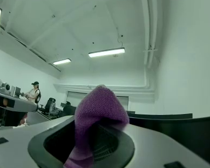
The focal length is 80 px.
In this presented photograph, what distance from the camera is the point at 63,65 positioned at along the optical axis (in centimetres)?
487.5

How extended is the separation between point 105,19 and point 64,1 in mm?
1247

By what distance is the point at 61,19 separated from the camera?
5.658 feet

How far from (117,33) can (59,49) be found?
9.173 feet

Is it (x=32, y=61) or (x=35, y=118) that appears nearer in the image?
(x=35, y=118)

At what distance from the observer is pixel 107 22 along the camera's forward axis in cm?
204.3

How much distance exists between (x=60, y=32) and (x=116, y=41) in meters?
2.103

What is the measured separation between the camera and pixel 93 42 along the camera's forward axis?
2.869 meters

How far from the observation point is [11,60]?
2.091 metres

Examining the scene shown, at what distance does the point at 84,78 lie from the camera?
434.3 centimetres

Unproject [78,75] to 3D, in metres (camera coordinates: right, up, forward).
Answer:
(-1.483, 0.496, 4.518)

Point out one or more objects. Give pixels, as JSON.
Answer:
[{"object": "purple cloth", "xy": [96, 119]}]

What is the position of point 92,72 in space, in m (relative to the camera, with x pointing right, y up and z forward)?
(-0.644, 0.629, 4.256)

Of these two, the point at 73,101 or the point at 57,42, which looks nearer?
the point at 57,42

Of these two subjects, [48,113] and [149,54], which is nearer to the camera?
[149,54]

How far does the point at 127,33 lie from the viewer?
239.4 cm

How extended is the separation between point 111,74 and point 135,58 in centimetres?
127.1

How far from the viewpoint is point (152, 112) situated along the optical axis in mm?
3022
